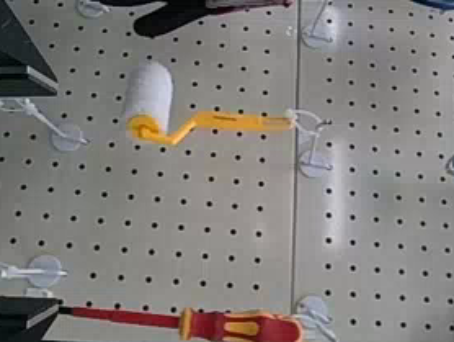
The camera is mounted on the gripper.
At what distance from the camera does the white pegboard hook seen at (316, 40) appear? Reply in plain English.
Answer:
About 0.460 m from the camera.
